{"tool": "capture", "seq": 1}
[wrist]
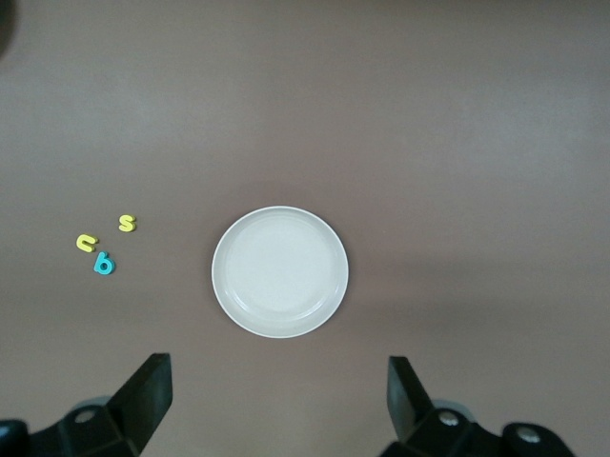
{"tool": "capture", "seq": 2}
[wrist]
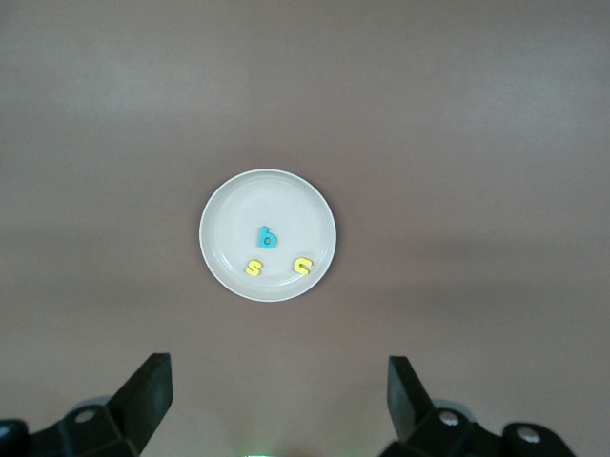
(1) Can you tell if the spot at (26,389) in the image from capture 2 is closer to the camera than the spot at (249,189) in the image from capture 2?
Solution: No
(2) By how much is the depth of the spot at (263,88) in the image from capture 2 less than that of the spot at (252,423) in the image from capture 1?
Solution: 8.3 cm
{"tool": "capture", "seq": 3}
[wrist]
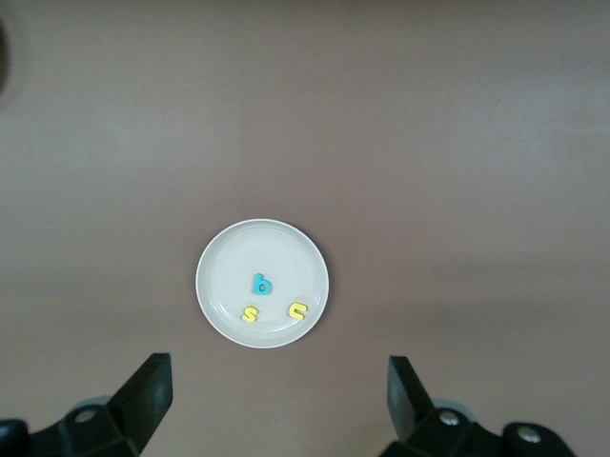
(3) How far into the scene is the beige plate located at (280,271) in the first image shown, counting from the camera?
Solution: Approximately 55.7 cm
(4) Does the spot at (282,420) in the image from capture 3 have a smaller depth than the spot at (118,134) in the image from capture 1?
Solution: No
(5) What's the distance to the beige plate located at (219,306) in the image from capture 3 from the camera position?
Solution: Approximately 57.2 cm
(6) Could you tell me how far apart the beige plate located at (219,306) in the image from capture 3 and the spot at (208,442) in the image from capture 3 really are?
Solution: Approximately 24.3 cm
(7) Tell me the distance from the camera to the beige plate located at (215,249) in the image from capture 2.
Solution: Approximately 55.5 cm
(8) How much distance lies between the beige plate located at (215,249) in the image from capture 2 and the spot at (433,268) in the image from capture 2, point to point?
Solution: Approximately 33.3 cm
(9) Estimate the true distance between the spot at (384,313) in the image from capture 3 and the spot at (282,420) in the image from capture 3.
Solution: Approximately 24.5 cm
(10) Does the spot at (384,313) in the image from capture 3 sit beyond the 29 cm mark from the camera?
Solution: Yes
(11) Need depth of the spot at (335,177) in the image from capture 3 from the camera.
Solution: Approximately 55.0 cm
